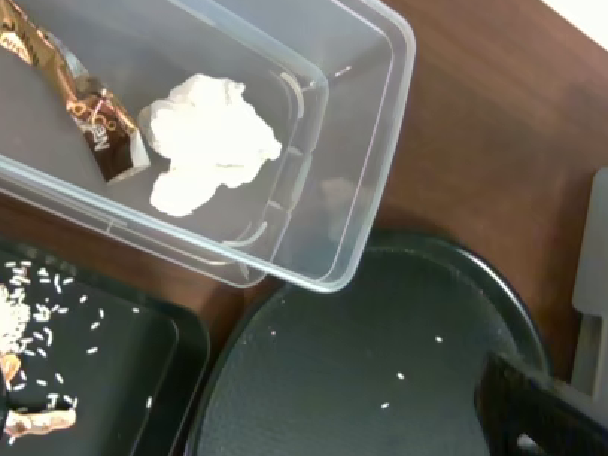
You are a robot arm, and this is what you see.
tool tip to the gold wrapper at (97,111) (mm)	245
